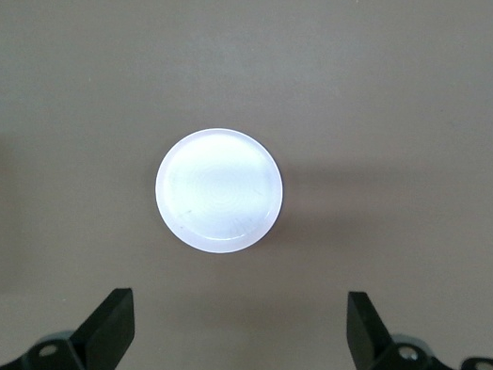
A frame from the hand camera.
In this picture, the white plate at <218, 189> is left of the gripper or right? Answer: left
